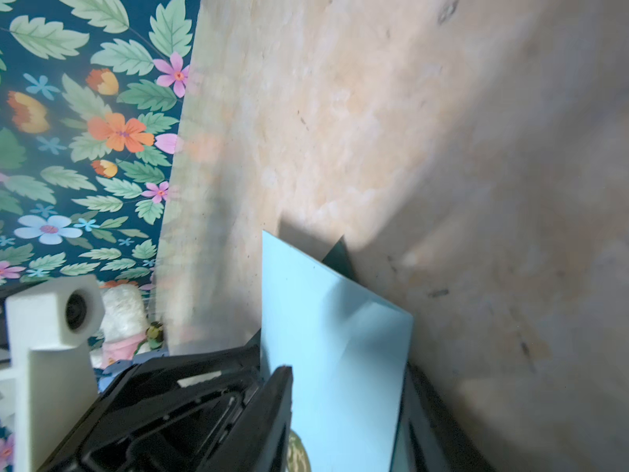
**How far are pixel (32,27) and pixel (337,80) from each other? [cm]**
approx. 43.9 cm

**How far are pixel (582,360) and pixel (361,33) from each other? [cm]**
approx. 13.4 cm

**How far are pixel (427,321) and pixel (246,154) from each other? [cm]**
approx. 18.7 cm

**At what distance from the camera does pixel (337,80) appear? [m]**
approx. 0.129 m

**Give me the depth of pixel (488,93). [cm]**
approx. 7.4 cm

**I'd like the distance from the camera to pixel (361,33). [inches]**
approx. 4.6 in

